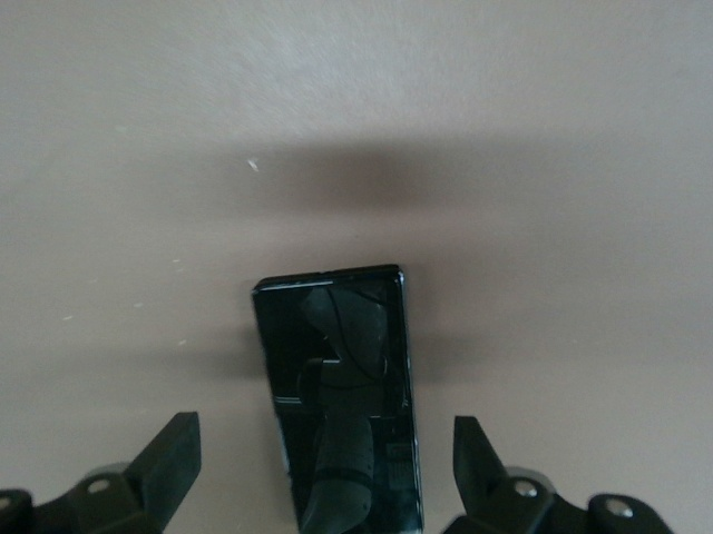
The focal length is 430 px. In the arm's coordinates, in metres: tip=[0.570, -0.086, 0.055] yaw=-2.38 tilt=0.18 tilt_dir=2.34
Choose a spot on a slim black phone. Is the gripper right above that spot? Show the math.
Slim black phone: at (332, 327)
Where the gripper would land: (335, 362)
Gap right in the picture ≈ 0.000 m
Gap up in the picture ≈ 0.018 m
Picture right, in the arm's axes = (cos(yaw), sin(yaw)) = (cos(-2.38), sin(-2.38)) = (-0.724, -0.690)
Picture up, in the arm's axes = (-sin(yaw), cos(yaw)) = (0.690, -0.724)
Move = gap right * picture right + gap up * picture up = 0.000 * (-0.724, -0.690) + 0.018 * (0.690, -0.724) = (0.012, -0.013) m
Goal = tip + move = (0.570, -0.086) + (0.012, -0.013) = (0.582, -0.099) m
Length of the move = sqrt(0.012^2 + (-0.013)^2) = 0.018 m
Lined up (within 0.02 m)? 0.018 < 0.02, so yes
